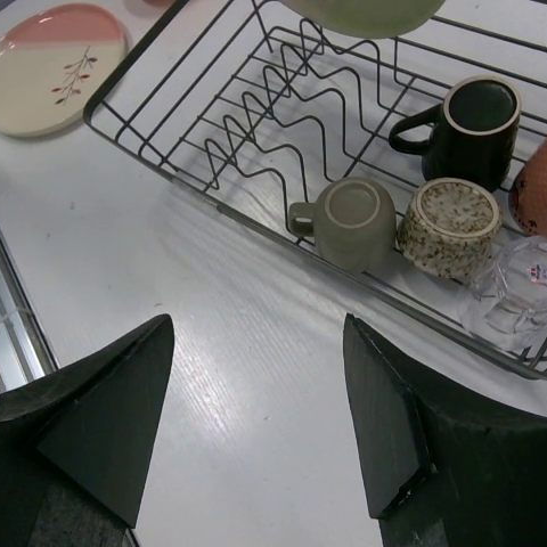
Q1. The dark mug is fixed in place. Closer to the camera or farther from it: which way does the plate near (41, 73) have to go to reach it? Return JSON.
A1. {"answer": "closer"}

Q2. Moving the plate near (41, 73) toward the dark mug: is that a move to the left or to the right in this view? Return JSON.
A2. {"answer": "right"}

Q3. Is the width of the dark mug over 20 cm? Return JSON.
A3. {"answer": false}

